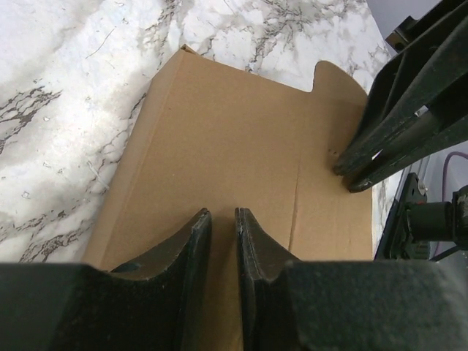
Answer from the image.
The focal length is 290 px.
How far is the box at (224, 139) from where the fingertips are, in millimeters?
Close to 47 mm.
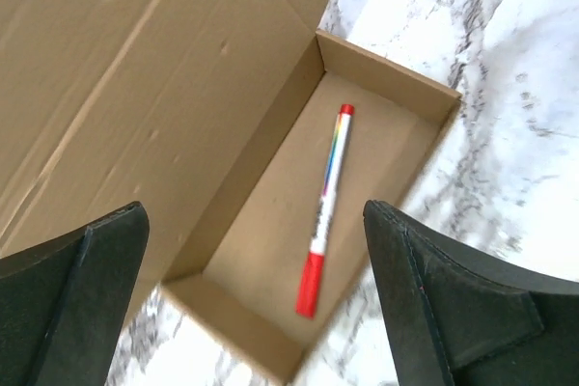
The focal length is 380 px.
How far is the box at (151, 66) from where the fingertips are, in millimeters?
Close to 78 mm.
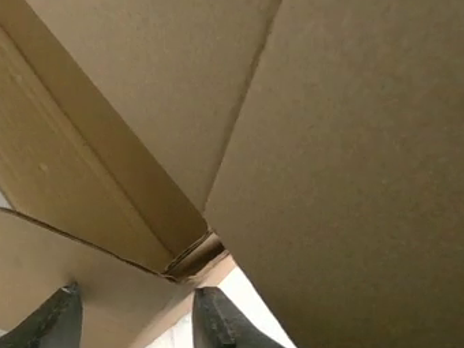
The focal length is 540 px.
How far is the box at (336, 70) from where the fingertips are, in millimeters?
Close to 91 mm.
